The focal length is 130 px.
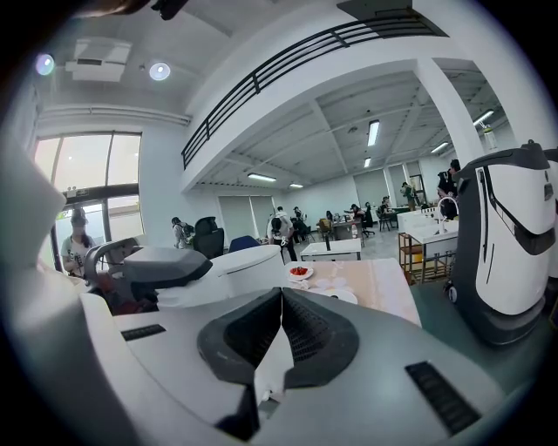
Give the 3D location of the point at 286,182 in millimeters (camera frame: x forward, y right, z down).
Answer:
(4890, 240, -1513)

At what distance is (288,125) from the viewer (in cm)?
216.9

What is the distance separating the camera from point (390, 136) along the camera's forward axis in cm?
267.4

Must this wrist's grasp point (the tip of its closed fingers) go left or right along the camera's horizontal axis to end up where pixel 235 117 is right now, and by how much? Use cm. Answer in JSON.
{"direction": "left", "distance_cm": 73.2}

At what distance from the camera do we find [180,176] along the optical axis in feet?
10.697

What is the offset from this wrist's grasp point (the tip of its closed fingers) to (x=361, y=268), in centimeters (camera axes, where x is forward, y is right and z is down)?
(44.4, 39.4, 17.0)

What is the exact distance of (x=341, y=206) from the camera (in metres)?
4.657

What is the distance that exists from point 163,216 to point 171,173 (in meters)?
1.273

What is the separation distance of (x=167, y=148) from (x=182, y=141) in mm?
592

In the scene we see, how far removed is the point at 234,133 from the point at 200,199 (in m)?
2.721

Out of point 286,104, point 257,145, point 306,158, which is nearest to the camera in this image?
point 286,104

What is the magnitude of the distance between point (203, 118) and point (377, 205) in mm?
6529

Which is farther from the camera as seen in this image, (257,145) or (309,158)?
(309,158)

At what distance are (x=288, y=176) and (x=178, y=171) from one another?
357.4 cm

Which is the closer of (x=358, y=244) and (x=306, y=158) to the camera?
(x=358, y=244)

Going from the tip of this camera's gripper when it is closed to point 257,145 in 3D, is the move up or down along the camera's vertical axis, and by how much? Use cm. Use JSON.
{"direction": "up", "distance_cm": 176.1}

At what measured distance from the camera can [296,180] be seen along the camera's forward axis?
4863mm

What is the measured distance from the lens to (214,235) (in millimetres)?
1366

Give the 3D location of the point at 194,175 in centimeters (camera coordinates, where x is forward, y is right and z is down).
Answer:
(268.7, -200.3, -109.8)

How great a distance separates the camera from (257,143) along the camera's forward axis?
8.473 ft

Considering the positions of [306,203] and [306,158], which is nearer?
[306,158]

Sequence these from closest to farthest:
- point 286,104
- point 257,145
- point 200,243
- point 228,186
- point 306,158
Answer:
point 200,243, point 286,104, point 257,145, point 306,158, point 228,186

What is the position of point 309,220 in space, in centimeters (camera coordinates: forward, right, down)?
(502.2, 112.1, -5.0)

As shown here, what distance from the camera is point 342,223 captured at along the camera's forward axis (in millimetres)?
3359

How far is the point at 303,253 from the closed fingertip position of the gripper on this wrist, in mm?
1550

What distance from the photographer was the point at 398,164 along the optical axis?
4093mm

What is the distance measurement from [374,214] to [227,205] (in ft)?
18.338
